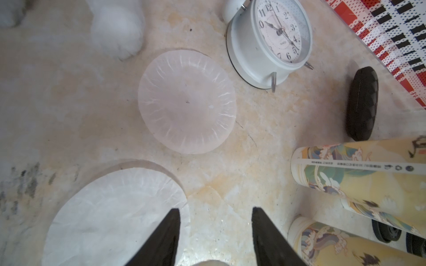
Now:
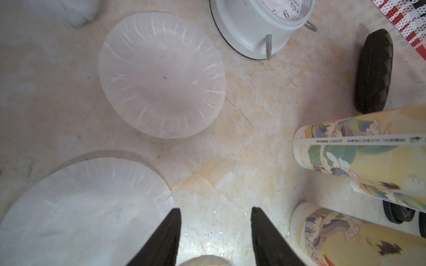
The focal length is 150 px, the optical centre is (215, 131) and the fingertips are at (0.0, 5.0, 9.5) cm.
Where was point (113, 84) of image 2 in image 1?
[148, 106]
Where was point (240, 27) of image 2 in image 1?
[250, 64]
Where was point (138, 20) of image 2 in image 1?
[170, 55]
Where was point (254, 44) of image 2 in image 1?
[261, 77]
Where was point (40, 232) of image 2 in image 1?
[81, 228]
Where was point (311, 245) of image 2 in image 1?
[307, 258]
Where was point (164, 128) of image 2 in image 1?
[185, 145]
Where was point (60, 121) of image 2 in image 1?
[103, 135]
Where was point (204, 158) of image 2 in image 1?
[215, 172]
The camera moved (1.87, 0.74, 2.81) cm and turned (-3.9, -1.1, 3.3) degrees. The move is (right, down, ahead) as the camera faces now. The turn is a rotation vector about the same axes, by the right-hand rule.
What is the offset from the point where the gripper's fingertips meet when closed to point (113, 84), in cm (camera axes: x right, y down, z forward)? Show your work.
In image 1: (148, 106)
Lens distortion: small
Corrected for the turn = (148, 106) rotated by (3.9, 1.1, -3.3) degrees = (149, 99)
Parallax in x = 149 - 113 = 36 px
Pixels from centre = 149 - 215 = -66 px
Depth = (focal length * move right - pixels from centre * move ahead) / parallax = (150 * 1.87 - (-66) * 2.81) / 36 = (280.5 - (-185.46)) / 36 = 465.96 / 36 = 12.9 cm
Right of the camera ≈ -8.8 cm
Down from the camera ≈ -3.8 cm
From the fingertips = (right, down, depth) - fingertips = (-8.8, -3.8, 12.9) - (0.0, 5.0, 9.5) = (-8.8, -8.8, 3.4) cm
Would closing now pinch that exact spot? no
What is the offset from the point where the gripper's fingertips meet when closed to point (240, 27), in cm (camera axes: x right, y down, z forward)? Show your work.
In image 1: (250, 64)
Lens distortion: small
Corrected for the turn = (250, 64) rotated by (3.9, 1.1, -3.3) degrees = (250, 49)
Parallax in y = 49 - 27 = 22 px
Pixels from centre = 49 - 131 = -82 px
Depth = (focal length * move down - pixels from centre * move ahead) / parallax = (150 * 0.74 - (-82) * 2.81) / 22 = (111 - (-230.42)) / 22 = 341.42 / 22 = 15.5 cm
Right of the camera ≈ 2.6 cm
Down from the camera ≈ -10.1 cm
From the fingertips = (right, down, depth) - fingertips = (2.6, -10.1, 15.5) - (0.0, 5.0, 9.5) = (2.6, -15.1, 6.0) cm
Would closing now pinch that exact spot? no
